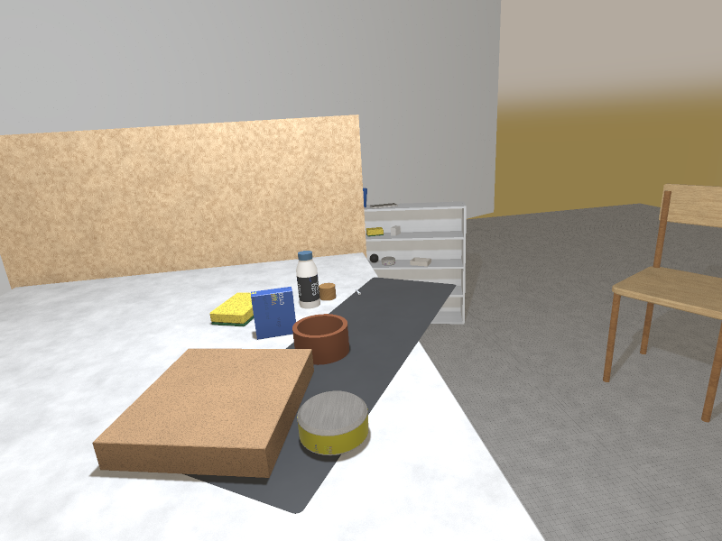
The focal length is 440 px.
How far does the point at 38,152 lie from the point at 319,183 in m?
0.705

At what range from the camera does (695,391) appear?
6.263ft

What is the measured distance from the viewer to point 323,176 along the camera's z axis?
123.3cm

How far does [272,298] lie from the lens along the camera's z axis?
2.570 feet

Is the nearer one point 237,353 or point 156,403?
point 156,403

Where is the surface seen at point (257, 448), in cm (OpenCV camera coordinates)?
(-10.9, 18.9, 46.6)

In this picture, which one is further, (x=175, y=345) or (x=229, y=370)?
(x=175, y=345)

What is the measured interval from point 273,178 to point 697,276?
1.896 meters

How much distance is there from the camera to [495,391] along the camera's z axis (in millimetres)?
1995

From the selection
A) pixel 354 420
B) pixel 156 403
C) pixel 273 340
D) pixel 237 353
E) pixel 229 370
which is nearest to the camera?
pixel 354 420

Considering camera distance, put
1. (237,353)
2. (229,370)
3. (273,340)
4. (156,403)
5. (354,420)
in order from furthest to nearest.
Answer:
1. (273,340)
2. (237,353)
3. (229,370)
4. (156,403)
5. (354,420)

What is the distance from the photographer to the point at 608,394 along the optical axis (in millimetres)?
1927

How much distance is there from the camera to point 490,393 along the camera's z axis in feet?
6.510

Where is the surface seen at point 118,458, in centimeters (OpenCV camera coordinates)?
(-27.2, 21.1, 49.4)

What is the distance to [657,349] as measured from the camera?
2264mm

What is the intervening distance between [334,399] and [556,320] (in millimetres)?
2430

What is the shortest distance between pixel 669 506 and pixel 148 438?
5.171 feet

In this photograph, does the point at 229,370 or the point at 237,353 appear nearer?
the point at 229,370

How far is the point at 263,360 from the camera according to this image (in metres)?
0.646

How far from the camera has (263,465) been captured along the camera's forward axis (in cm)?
47.2

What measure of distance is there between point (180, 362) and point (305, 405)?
0.754 ft

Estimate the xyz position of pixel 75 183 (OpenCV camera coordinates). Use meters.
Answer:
(-0.737, -0.225, 1.138)

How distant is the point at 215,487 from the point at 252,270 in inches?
30.86
